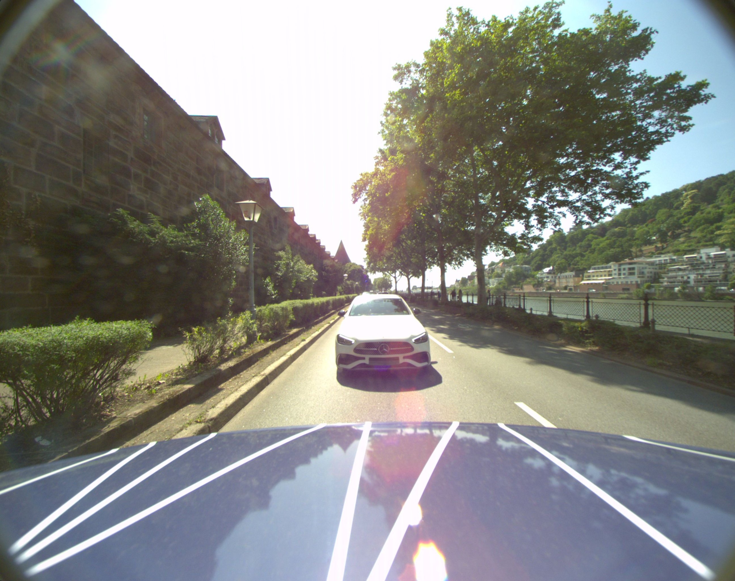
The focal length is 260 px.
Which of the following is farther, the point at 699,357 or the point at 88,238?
the point at 88,238

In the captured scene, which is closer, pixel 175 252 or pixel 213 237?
pixel 175 252

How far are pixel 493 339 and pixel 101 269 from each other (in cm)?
1179

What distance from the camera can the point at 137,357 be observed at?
2.74 meters

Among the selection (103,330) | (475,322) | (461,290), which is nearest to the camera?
(103,330)

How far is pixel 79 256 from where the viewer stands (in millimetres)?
6367

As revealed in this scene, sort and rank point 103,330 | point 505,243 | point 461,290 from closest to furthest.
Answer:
point 103,330, point 505,243, point 461,290

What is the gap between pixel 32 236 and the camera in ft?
19.6

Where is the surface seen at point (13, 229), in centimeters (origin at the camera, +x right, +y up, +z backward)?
(-779, 139, -565)

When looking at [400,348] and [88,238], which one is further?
[88,238]

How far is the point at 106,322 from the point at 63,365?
7.72 m

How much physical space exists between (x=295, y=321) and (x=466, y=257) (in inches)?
1465

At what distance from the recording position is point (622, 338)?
619 cm

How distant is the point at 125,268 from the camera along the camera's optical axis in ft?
23.7

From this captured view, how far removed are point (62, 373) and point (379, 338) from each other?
12.3 feet

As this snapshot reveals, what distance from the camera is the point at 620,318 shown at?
10.4 m

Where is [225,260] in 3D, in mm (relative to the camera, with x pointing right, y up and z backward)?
(-5692, 1312, -10263)

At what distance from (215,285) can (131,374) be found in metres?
8.35

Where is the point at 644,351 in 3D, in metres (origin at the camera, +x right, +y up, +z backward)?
(5.85, -1.23, -5.49)

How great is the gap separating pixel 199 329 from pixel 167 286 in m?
2.05

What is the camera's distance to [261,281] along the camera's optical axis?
60.2 ft

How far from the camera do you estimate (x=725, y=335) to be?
7.29m

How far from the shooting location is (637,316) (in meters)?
9.84
